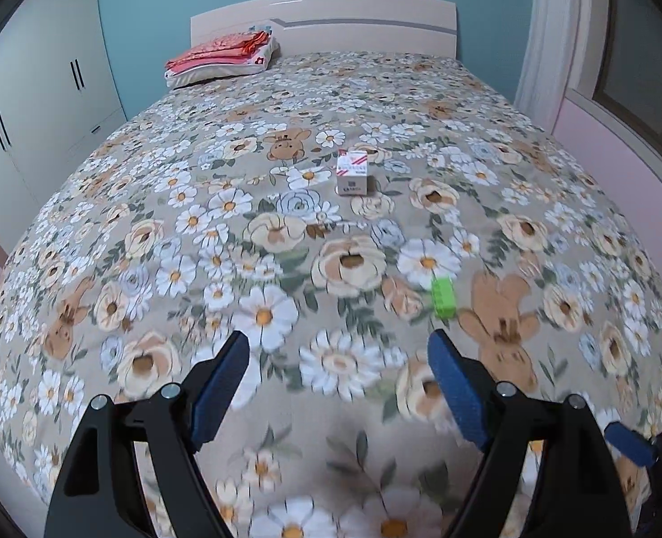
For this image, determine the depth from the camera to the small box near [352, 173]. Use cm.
Depth: 37.6 cm.
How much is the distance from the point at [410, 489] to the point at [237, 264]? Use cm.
Roughly 30.9 cm in a straight line.
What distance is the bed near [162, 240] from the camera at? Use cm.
Roughly 36.6 cm from the viewpoint.
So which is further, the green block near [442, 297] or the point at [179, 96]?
The point at [179, 96] is the more distant one.
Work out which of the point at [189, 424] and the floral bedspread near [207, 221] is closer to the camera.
Should be the point at [189, 424].
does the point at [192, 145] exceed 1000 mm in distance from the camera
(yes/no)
no
